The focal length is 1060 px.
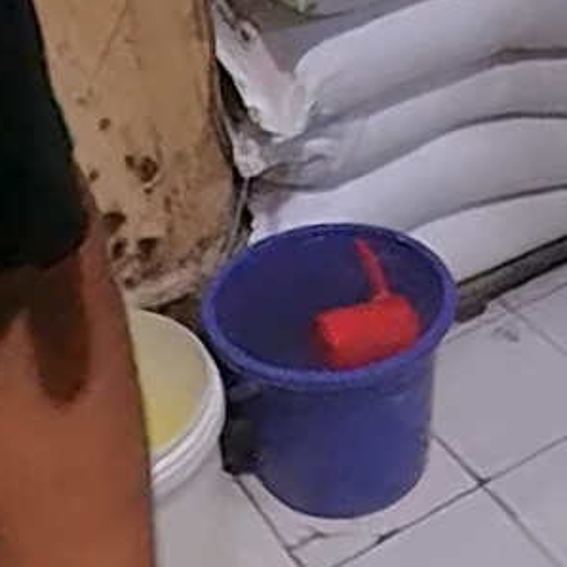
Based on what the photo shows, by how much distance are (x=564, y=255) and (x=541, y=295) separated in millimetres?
99

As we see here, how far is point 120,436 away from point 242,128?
115.0 cm

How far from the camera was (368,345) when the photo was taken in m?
1.439

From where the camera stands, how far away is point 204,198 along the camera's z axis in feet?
4.994

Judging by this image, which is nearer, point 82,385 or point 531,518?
point 82,385

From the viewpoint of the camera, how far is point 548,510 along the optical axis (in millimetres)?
1531

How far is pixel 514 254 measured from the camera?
1.985 meters

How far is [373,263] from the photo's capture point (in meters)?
1.534

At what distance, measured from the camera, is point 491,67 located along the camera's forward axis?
1633 millimetres

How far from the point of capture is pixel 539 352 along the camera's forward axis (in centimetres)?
182.7

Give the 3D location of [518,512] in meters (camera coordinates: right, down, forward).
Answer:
(0.343, 0.336, 1.542)

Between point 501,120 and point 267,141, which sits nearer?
point 267,141

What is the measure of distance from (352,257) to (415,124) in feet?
0.876

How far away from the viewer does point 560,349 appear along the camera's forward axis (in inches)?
71.51

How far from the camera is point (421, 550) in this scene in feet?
4.952

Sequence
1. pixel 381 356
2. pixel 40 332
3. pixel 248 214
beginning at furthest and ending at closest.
pixel 248 214
pixel 381 356
pixel 40 332

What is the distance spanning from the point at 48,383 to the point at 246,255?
1.147 m

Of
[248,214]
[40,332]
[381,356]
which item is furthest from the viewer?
[248,214]

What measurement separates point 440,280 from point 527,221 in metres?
0.546

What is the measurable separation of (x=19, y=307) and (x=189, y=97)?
110.3 centimetres

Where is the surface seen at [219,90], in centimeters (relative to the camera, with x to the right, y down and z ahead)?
(-8.9, -27.5, 152.6)

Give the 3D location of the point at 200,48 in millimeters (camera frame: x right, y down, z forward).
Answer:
(-111, -318, 1455)

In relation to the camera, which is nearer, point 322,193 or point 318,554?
point 318,554
